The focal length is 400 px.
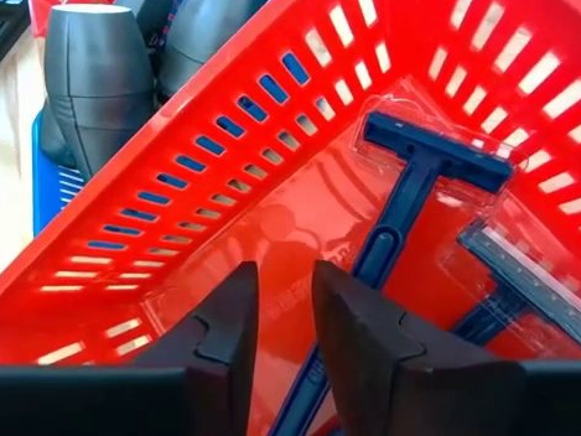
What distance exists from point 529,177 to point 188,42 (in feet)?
0.42

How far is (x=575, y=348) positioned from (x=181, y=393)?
0.401ft

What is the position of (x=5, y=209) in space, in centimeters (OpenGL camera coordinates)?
(-26.3, 0.7, -34.6)

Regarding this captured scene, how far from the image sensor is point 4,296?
10.2 centimetres

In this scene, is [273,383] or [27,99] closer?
[273,383]

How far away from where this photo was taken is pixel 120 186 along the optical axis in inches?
4.20

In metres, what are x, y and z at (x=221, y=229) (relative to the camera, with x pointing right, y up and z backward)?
(-0.031, -0.005, -0.176)

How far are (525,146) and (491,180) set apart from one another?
0.063 feet

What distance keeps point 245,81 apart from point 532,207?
0.10 metres

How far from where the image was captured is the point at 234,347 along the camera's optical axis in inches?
2.42

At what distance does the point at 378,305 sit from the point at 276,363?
8.6 centimetres

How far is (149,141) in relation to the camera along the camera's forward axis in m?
0.10

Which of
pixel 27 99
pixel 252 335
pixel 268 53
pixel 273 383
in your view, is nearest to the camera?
pixel 252 335

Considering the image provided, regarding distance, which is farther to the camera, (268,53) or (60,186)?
(60,186)

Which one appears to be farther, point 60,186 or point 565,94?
point 60,186

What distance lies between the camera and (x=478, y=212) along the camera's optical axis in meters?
0.14

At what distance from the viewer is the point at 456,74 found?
124 mm

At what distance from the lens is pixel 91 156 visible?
15.9cm

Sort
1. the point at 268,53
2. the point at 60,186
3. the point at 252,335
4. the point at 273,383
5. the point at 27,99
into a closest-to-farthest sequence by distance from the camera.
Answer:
the point at 252,335
the point at 268,53
the point at 273,383
the point at 60,186
the point at 27,99

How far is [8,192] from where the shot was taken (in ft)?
1.18

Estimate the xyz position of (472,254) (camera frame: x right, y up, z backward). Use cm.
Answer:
(5.9, -1.2, -13.7)

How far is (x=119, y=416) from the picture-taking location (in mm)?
34

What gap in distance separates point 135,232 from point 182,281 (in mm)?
55
